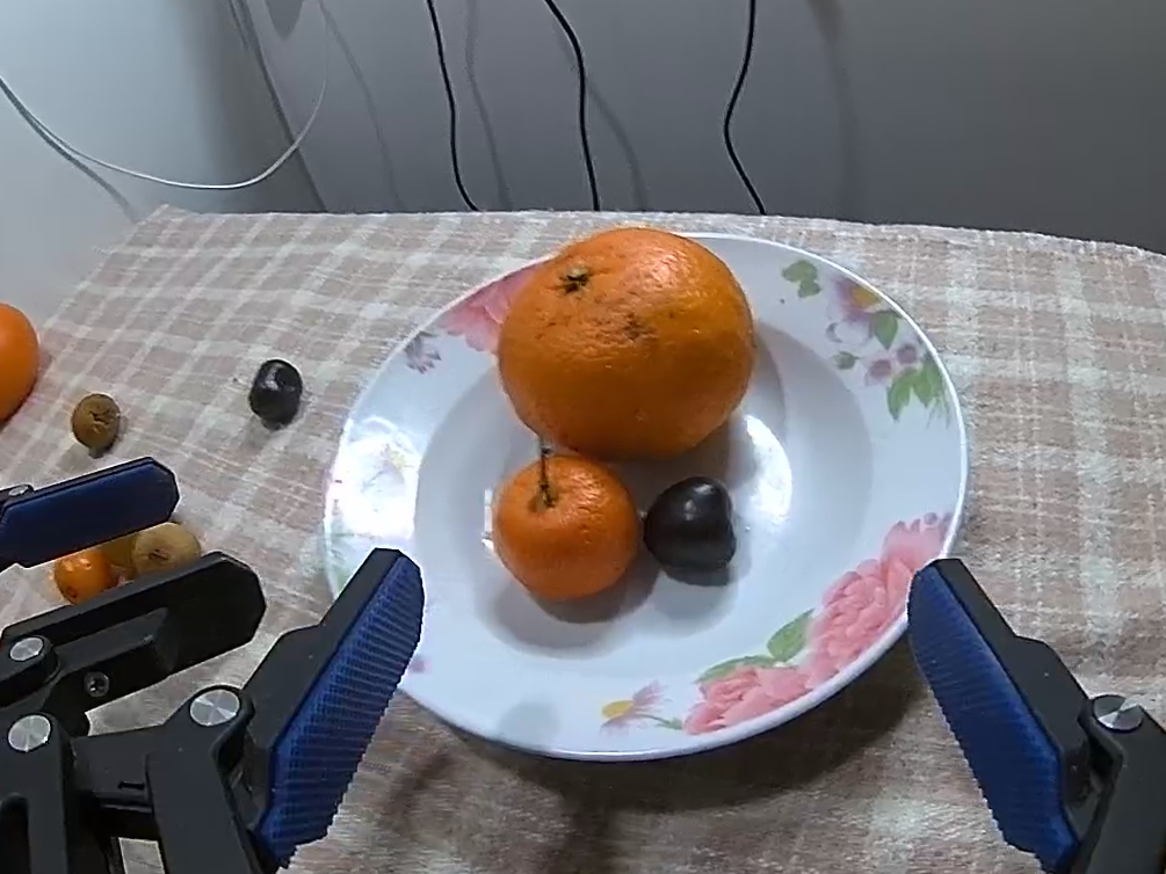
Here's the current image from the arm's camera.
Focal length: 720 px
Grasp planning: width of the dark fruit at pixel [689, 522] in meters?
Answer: 0.022
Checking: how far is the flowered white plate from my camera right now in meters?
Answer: 0.195
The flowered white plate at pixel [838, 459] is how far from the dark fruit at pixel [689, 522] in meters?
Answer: 0.049
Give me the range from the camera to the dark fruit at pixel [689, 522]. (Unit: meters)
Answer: 0.175
